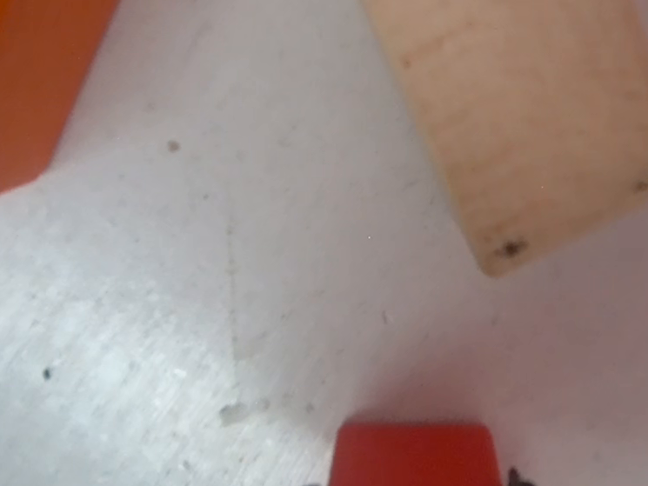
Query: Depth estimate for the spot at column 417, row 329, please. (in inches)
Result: ~4.3 in
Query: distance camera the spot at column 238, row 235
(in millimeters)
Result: ~105 mm
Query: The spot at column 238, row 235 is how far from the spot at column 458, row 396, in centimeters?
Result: ~5.1 cm
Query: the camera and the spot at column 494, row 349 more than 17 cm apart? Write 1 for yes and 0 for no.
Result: 0
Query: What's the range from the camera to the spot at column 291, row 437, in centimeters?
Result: ~11.7 cm
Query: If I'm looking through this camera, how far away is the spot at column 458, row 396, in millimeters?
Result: ~114 mm
